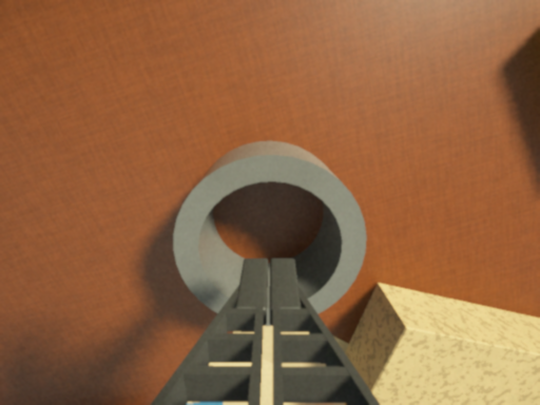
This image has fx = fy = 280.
Say whether the box at pixel 445,351 is located less than 10 centimetres from the camera that shot this. True or false? Answer: false
I'm checking: the spot at pixel 145,269 further than 42 centimetres from the camera? True or false? Answer: false
The spot at pixel 485,131 — depth? A rough figure will do. Answer: Somewhere near 18 centimetres.
distance from camera to the spot at pixel 137,40? A rough figure will do. Answer: The spot at pixel 137,40 sits about 16 centimetres away.
